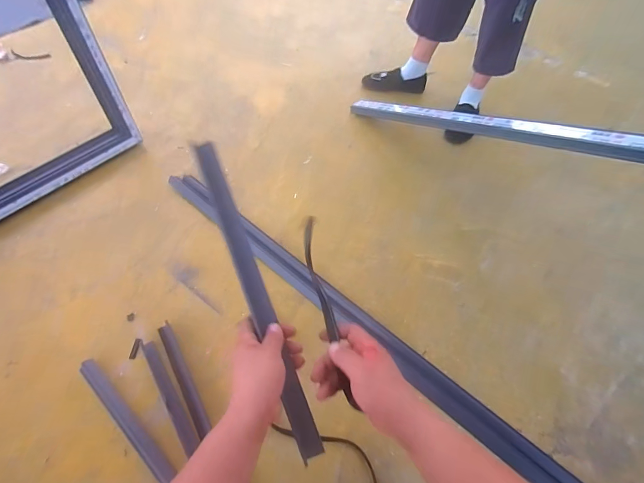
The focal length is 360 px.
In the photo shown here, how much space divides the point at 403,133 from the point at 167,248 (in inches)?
38.17

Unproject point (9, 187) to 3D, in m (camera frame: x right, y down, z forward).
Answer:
(-0.925, -0.160, 0.999)

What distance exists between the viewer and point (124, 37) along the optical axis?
1.702m

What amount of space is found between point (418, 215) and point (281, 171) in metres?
0.470

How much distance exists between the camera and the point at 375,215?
1124 mm

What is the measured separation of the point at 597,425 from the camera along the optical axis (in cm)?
84.4

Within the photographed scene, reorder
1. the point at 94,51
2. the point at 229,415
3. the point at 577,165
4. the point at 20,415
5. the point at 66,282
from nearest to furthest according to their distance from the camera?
the point at 229,415 < the point at 20,415 < the point at 66,282 < the point at 94,51 < the point at 577,165

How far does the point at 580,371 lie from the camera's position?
90.3 centimetres

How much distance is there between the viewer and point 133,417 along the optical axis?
0.748 m

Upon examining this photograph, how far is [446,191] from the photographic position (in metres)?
1.259

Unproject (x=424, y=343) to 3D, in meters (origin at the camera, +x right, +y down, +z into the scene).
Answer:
(0.259, 0.260, 0.915)

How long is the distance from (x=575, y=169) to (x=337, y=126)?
0.850 meters

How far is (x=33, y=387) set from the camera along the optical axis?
0.729 meters

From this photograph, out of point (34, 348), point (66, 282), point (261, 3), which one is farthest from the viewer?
point (261, 3)

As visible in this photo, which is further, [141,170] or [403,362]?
[141,170]

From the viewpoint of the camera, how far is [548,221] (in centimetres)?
120.9

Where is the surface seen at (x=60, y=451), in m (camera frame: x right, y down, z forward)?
(-0.539, 0.432, 0.669)

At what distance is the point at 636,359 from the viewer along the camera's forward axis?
945mm

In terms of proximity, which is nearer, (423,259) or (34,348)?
(34,348)

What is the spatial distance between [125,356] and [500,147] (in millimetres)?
1444

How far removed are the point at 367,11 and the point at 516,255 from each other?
1.500 m

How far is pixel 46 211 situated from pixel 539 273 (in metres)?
1.482

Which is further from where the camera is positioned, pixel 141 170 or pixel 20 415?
pixel 141 170
